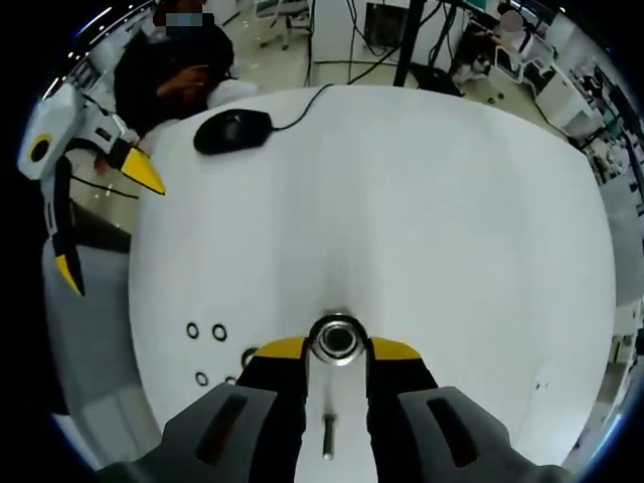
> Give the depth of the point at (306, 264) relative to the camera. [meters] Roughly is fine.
0.19 m
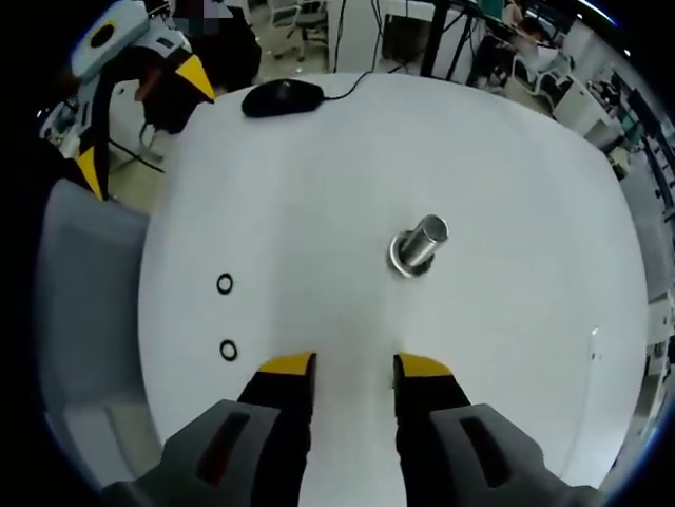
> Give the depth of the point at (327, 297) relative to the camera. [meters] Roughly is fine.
0.17 m
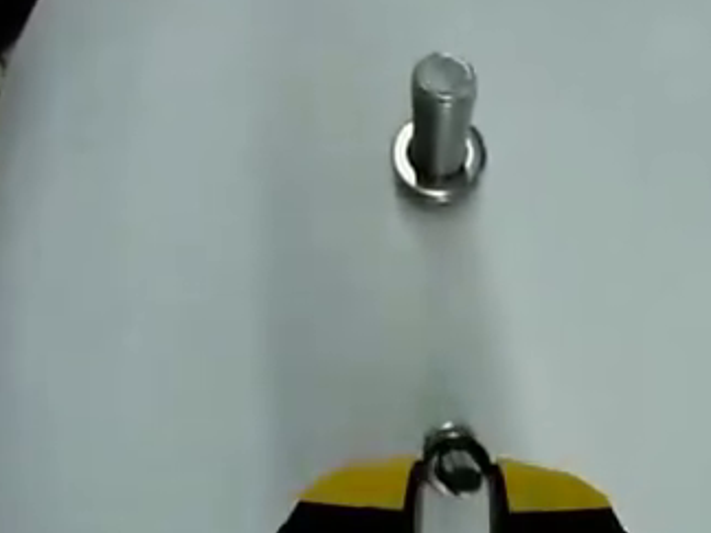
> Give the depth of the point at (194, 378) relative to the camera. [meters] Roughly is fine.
0.17 m
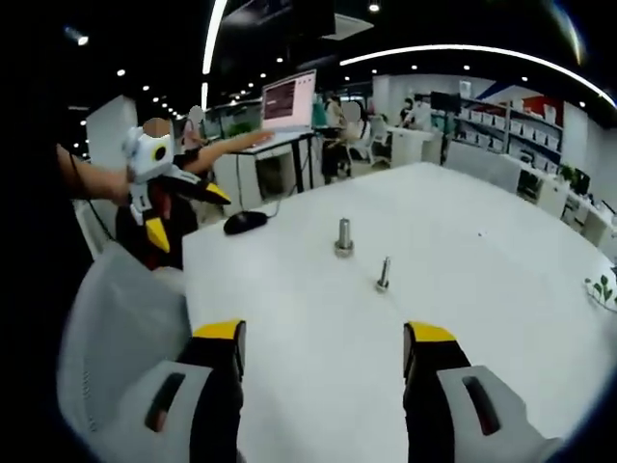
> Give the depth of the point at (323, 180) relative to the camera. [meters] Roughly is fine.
2.37 m
